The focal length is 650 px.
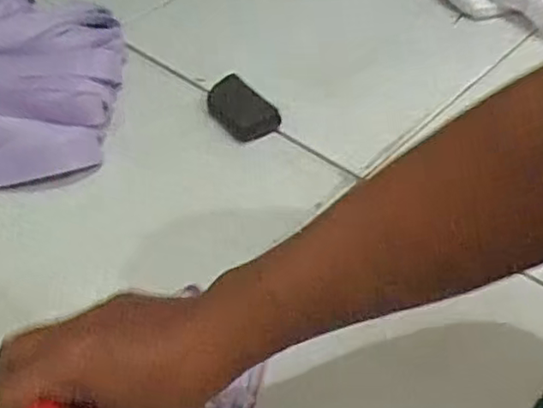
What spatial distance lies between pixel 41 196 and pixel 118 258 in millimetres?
116

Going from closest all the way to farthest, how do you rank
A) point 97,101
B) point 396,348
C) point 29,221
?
1. point 396,348
2. point 29,221
3. point 97,101

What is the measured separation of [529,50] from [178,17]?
449 mm

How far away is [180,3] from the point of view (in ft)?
2.818

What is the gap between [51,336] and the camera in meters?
0.348

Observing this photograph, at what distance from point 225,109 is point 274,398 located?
0.969ft

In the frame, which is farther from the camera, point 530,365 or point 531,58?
point 531,58

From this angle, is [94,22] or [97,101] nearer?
[97,101]

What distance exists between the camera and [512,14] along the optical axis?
2.543ft

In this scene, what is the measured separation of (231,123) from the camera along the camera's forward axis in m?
0.655

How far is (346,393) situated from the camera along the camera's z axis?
0.510 meters

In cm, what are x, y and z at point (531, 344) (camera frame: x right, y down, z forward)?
(19.9, 10.8, 49.6)

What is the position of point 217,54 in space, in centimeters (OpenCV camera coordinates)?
(-7.3, -20.2, 87.2)

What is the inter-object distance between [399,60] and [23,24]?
443mm

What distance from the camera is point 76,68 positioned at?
0.660 metres

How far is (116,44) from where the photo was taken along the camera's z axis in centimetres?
71.7

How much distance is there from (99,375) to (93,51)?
1.458ft

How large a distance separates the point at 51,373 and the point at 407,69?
1.964 feet

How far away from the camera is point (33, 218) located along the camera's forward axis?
0.571 meters

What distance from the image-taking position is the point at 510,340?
19.46 inches

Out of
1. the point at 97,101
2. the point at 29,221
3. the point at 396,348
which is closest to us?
the point at 396,348

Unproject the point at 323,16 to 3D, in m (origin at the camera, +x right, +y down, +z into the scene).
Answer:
(0.069, -0.249, 0.855)

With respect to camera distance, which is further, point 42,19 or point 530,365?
point 42,19
